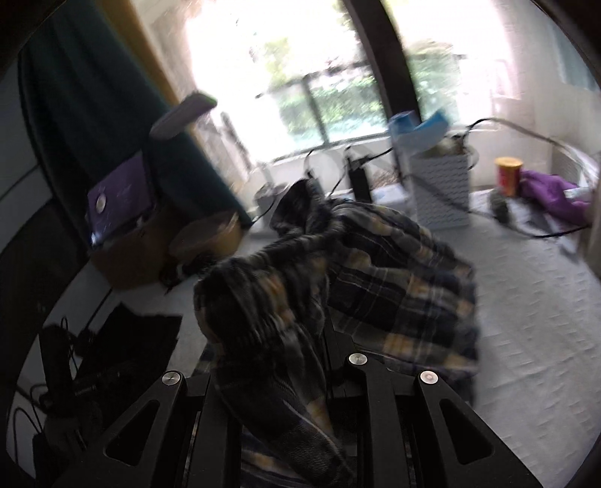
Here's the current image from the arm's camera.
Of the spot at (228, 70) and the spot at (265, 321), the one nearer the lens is the spot at (265, 321).
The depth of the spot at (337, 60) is 1.33 m.
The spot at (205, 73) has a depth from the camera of 1.48 m.
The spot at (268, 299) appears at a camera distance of 0.08 m.
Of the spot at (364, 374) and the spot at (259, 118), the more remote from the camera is the spot at (259, 118).
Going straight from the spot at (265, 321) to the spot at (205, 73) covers 2.35 m.
